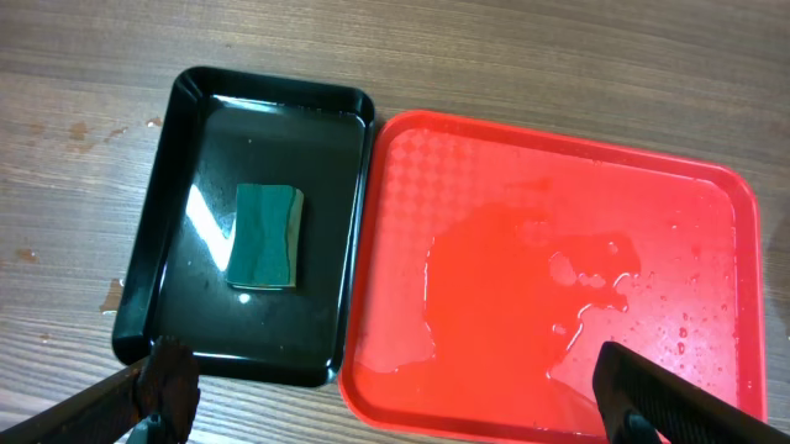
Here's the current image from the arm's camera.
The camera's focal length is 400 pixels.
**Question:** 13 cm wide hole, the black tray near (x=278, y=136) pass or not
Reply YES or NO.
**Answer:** NO

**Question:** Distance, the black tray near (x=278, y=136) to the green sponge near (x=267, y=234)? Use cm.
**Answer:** 10.7 cm

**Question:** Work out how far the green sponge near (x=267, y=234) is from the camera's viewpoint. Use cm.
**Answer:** 35.3 cm

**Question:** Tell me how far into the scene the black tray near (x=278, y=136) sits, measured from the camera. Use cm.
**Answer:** 39.9 cm

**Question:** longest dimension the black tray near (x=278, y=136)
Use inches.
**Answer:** 11.0 in

